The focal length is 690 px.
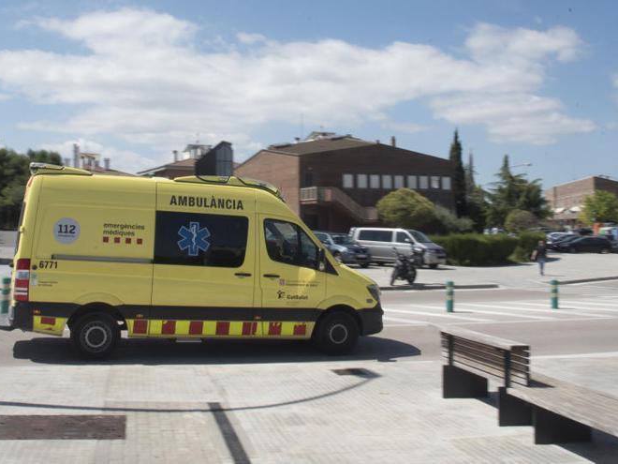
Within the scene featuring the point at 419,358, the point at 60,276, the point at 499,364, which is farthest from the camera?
the point at 419,358

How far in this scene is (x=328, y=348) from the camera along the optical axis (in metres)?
10.9

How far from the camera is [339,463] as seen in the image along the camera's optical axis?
19.0ft

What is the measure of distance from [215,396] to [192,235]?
2.90m

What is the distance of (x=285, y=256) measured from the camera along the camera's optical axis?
10.6 m

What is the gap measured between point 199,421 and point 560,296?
19236mm

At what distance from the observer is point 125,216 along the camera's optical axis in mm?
9749

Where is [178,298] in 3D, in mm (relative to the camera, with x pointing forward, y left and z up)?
(9919, 1906, -971)

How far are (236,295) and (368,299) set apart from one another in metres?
2.24

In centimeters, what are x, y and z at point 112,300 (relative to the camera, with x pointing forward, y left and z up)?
(967, 281, -98)

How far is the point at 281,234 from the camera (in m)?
10.6

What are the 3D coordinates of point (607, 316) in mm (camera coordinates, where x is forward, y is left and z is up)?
(17556, -7406, -2098)

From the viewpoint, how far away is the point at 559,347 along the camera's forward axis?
1281 cm

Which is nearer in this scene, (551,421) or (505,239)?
(551,421)

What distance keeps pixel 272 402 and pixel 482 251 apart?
30.9 meters

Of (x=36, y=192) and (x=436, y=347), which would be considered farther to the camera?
(x=436, y=347)

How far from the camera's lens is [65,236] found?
9.52 metres

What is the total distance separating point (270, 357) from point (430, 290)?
15061mm

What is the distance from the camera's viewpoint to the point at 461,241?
36165 millimetres

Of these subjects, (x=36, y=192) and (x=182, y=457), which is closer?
(x=182, y=457)

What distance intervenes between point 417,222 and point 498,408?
3924 cm

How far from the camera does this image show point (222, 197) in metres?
10.3

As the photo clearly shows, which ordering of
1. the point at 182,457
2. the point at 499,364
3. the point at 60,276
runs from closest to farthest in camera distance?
1. the point at 182,457
2. the point at 499,364
3. the point at 60,276
